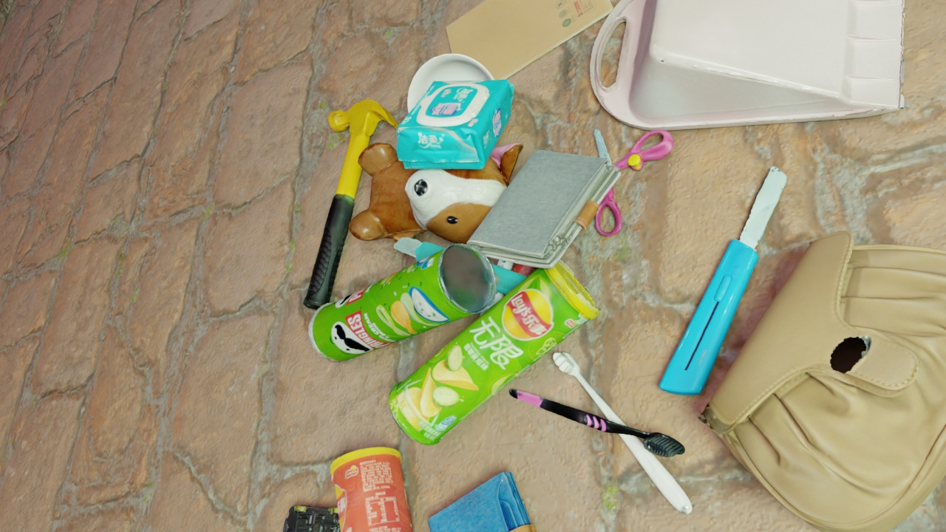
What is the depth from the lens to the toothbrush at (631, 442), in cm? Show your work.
Opposite edges: (556, 352), (690, 512)
Real span across the line of sight: about 18.0 cm
Span in the image = sqrt((690 - 556)^2 + (512 - 352)^2) = 209 px
Focal length: about 680 px
Distance = focal length * real span / span in the image = 680 * 18.0 / 209 = 58.6 cm
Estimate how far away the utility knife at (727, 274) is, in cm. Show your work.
Opposite edges: (786, 176), (675, 394)
Real span across the line of sight: about 20.8 cm
Span in the image = sqrt((786 - 675)^2 + (394 - 176)^2) = 245 px
Distance = focal length * real span / span in the image = 680 * 20.8 / 245 = 57.7 cm
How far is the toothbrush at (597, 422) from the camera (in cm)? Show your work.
Opposite edges: (516, 389), (679, 454)
Real span across the line of sight: about 15.2 cm
Span in the image = sqrt((679 - 516)^2 + (454 - 389)^2) = 175 px
Distance = focal length * real span / span in the image = 680 * 15.2 / 175 = 59.1 cm
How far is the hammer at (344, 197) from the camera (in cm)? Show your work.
Opposite edges: (381, 106), (304, 306)
Real span across the line of sight: about 28.2 cm
Span in the image = sqrt((381 - 304)^2 + (306 - 106)^2) = 214 px
Distance = focal length * real span / span in the image = 680 * 28.2 / 214 = 89.6 cm
